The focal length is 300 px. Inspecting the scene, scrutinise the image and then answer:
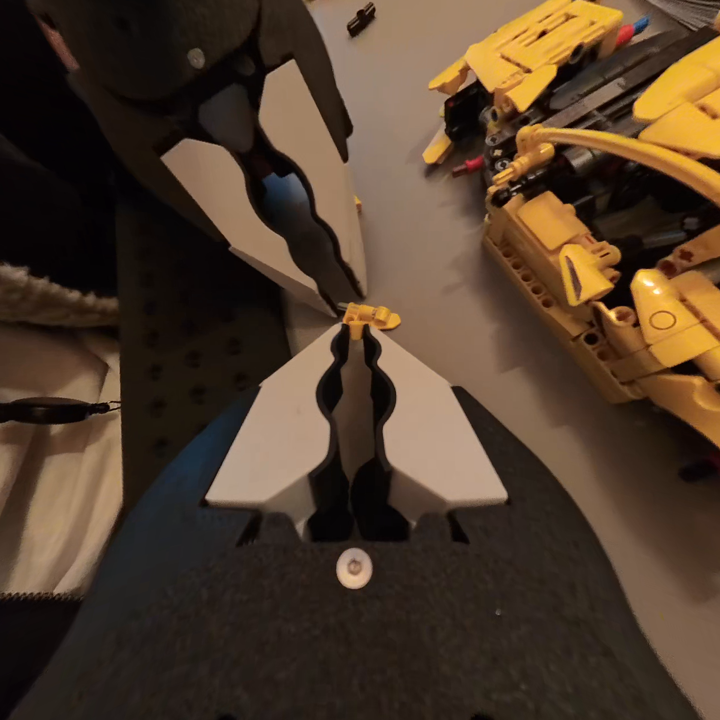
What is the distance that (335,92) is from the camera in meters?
0.127

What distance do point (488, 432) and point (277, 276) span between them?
0.397 feet

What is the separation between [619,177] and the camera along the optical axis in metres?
0.117

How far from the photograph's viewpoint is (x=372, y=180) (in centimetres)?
19.6

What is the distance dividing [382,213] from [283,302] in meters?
0.083

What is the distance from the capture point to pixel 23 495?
179 millimetres

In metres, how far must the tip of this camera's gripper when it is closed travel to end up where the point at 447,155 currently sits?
0.125

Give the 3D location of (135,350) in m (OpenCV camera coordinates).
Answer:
(-0.132, -0.006, 0.177)

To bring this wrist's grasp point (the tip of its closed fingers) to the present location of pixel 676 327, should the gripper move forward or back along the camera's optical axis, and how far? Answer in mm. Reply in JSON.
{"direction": "back", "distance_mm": 61}

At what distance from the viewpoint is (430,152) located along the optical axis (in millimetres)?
180

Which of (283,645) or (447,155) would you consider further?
(447,155)

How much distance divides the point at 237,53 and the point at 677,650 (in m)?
0.272

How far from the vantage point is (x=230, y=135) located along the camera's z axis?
0.474ft

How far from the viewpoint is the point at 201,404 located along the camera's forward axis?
0.160 metres

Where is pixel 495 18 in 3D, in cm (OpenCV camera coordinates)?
(9.0, -22.6, 20.0)

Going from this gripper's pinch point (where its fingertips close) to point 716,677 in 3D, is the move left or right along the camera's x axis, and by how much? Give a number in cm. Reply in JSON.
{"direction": "right", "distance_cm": 12.2}

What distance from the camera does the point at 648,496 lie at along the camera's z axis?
119 millimetres

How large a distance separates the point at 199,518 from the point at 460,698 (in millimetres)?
51

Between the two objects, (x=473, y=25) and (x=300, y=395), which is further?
(x=473, y=25)

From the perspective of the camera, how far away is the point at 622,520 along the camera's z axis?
0.120 meters

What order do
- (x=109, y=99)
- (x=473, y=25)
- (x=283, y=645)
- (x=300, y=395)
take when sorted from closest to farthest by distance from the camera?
(x=283, y=645), (x=300, y=395), (x=109, y=99), (x=473, y=25)

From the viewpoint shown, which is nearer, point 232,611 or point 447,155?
point 232,611

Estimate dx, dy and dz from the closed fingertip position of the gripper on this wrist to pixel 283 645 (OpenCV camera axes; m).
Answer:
(-0.010, 0.055, -0.111)

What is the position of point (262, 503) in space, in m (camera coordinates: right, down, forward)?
(-0.020, 0.030, 0.063)

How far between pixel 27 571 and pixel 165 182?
22.4 centimetres

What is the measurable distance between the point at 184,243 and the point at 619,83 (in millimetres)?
230

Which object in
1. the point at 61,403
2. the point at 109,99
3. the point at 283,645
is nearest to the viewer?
the point at 283,645
